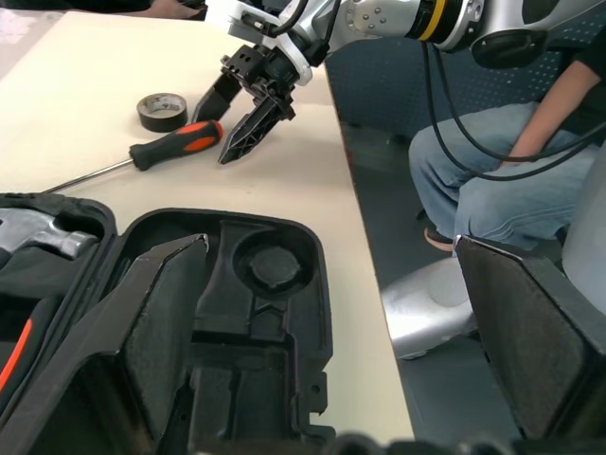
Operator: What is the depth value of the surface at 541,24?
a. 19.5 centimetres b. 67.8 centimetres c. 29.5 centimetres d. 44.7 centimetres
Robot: c
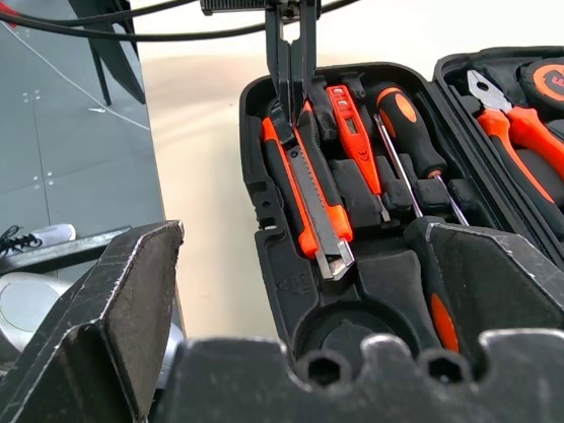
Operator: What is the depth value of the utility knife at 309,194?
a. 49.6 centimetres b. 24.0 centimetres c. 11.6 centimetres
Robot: b
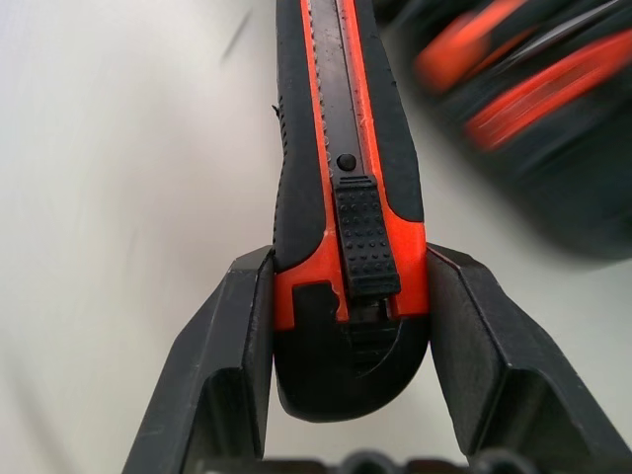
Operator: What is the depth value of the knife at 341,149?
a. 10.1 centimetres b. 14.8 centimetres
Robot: a
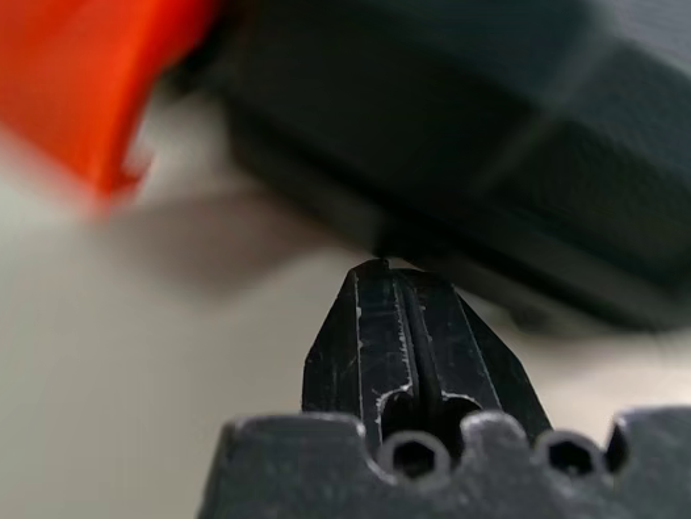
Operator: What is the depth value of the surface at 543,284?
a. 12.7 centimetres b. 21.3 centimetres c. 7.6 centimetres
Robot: c
